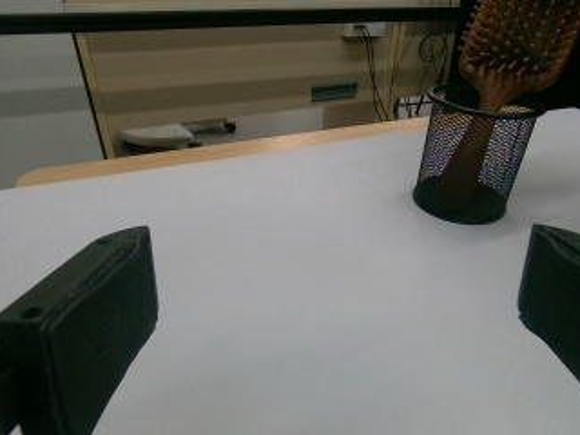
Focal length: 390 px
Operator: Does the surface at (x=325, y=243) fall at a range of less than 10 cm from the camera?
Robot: nope
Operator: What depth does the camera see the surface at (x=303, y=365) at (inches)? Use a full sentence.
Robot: The camera sees the surface at (x=303, y=365) at a depth of 8 in.
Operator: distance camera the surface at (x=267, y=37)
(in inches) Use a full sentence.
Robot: The z-distance from the camera to the surface at (x=267, y=37) is 55 in.
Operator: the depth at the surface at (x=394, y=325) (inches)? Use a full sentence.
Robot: The depth of the surface at (x=394, y=325) is 9 in.
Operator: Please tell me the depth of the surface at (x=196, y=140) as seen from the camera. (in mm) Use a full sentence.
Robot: The estimated depth of the surface at (x=196, y=140) from the camera is 2093 mm.
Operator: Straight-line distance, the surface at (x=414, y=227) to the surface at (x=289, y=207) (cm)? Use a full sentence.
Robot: The actual distance between the surface at (x=414, y=227) and the surface at (x=289, y=207) is close to 11 cm.
